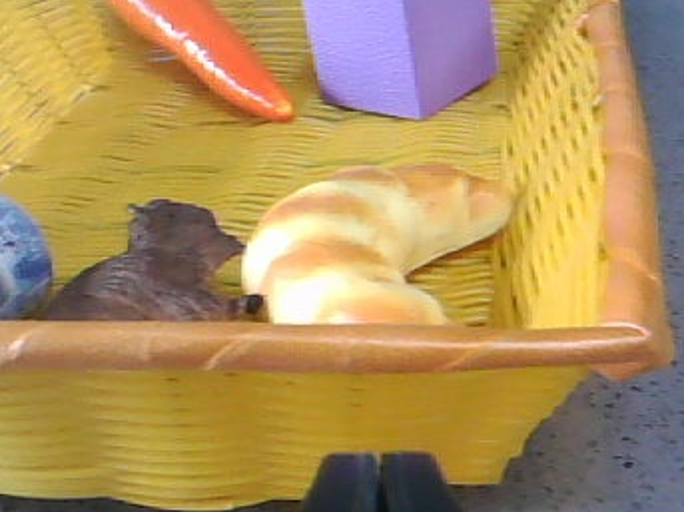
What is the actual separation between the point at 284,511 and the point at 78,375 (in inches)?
3.05

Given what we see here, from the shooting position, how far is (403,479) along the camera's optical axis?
10.2cm

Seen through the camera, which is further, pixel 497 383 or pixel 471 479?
pixel 471 479

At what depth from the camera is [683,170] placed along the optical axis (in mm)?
384

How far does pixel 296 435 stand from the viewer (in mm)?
202

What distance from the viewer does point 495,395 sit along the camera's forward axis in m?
0.19

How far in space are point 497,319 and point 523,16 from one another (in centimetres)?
24.9

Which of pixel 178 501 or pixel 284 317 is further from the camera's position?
pixel 284 317

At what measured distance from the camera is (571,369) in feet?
0.60

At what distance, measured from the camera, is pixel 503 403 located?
0.19 metres

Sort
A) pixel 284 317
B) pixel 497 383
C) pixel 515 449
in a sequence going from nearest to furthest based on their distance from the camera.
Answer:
pixel 497 383
pixel 515 449
pixel 284 317

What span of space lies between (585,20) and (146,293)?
0.635 ft

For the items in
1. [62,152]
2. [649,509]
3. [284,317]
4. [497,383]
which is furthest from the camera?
[62,152]

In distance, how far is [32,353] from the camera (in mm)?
182

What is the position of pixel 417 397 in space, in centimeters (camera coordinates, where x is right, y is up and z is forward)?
(1.5, -2.7, 18.9)

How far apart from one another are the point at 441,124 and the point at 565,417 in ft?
0.63

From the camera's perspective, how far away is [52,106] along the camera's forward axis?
18.74 inches

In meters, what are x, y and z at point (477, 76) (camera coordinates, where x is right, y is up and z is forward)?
(0.062, 0.082, 0.450)

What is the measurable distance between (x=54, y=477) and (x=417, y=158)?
22.1 centimetres

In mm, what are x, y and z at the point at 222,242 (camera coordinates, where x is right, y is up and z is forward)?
(-36, 4, 297)

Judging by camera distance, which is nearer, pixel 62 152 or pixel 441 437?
pixel 441 437

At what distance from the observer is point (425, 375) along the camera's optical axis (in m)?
0.18

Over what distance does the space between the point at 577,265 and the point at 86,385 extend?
112 millimetres
